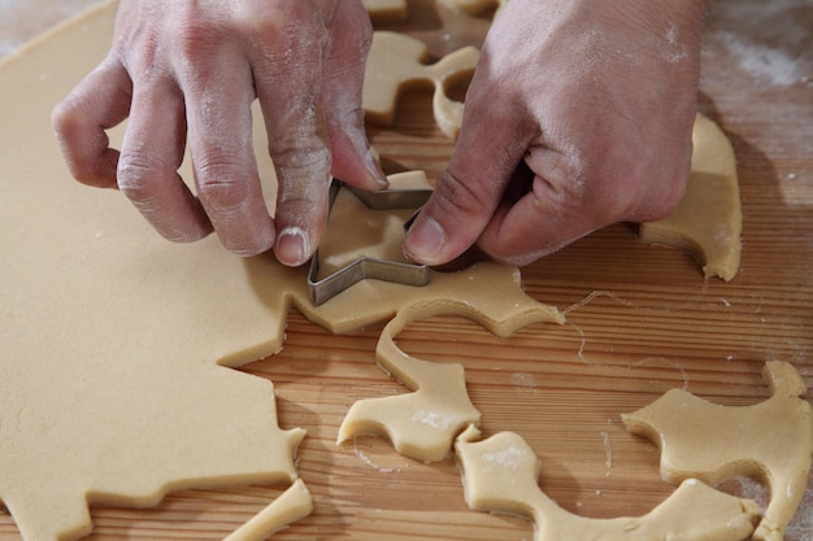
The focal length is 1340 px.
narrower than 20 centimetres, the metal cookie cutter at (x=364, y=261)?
Yes
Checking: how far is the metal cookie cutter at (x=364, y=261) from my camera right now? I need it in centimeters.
About 58 centimetres
